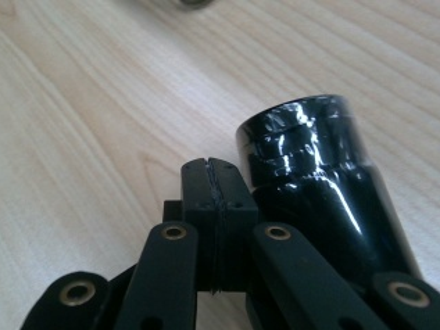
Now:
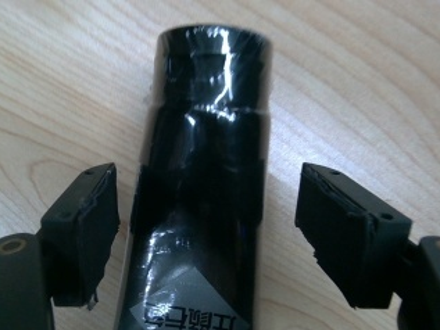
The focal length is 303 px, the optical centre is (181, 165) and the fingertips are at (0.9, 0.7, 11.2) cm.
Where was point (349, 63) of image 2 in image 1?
out of view
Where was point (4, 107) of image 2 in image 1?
[173, 149]
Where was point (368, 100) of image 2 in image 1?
out of view
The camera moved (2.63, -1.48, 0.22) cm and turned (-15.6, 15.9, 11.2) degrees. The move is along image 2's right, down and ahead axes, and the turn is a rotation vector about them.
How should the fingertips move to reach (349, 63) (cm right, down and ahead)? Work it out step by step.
In image 1: out of view, so can't triangulate
Depth ~ 12.2 cm
Right of the camera = (x - centre x) * depth / focal length = (349 - 181) * 12.2 / 303 = 6.8 cm
Down from the camera = (y - centre y) * depth / focal length = (63 - 165) * 12.2 / 303 = -4.1 cm
From the fingertips = (right, down, depth) - fingertips = (6.8, -4.1, 12.2) - (0.9, 0.7, 11.2) = (5.9, -4.8, 1.0) cm
Would the fingertips close on that exact spot? no
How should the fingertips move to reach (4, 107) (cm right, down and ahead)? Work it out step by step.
In image 1: (173, 149)
Lens distortion: small
With the camera's turn undone = (173, 149) rotated by (15.6, -15.9, -11.2) degrees = (71, 71)
Shift in x = 71 - 4 = 67 px
Pixels from centre = 71 - 181 = -110 px
Depth = (focal length * move right - pixels from centre * move ahead) / shift = (303 * 2.63 - (-110) * 0.22) / 67 = (796.89 - (-24.2)) / 67 = 821.09 / 67 = 12.3 cm
Right of the camera = (x - centre x) * depth / focal length = (4 - 181) * 12.3 / 303 = -7.2 cm
Down from the camera = (y - centre y) * depth / focal length = (107 - 165) * 12.3 / 303 = -2.4 cm
From the fingertips = (right, down, depth) - fingertips = (-7.2, -2.4, 12.3) - (0.9, 0.7, 11.2) = (-8.1, -3.1, 1.1) cm
Would the fingertips close on that exact spot? no
